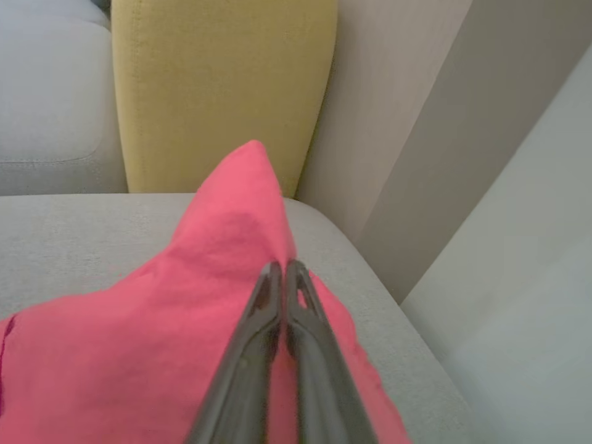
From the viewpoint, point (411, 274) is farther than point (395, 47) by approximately 26.2 cm.
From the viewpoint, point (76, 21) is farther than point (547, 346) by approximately 63.2 cm.
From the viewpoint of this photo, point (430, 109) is 38.9 cm away.
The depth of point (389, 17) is 40.0 cm.
